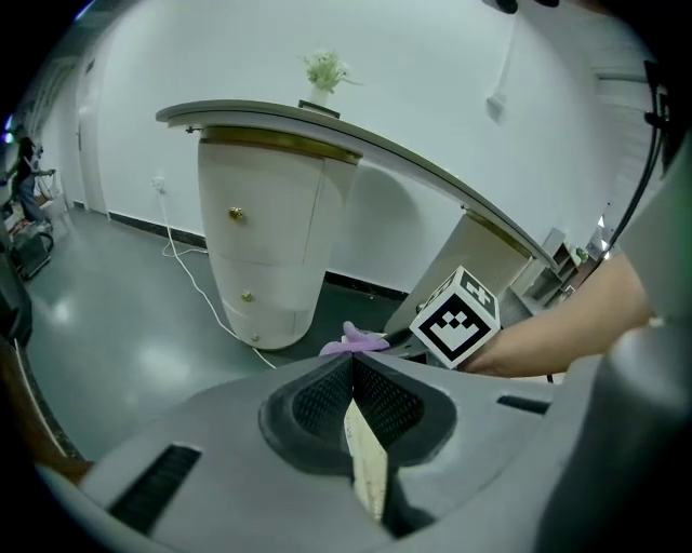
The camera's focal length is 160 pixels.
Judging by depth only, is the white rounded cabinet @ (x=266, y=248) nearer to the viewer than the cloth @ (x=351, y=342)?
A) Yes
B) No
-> B
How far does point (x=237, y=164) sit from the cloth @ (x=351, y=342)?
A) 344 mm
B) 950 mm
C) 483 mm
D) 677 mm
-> A
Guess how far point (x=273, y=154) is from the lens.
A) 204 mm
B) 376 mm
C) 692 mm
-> A
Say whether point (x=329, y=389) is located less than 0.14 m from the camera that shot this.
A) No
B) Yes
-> B
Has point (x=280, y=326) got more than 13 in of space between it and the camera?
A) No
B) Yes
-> B
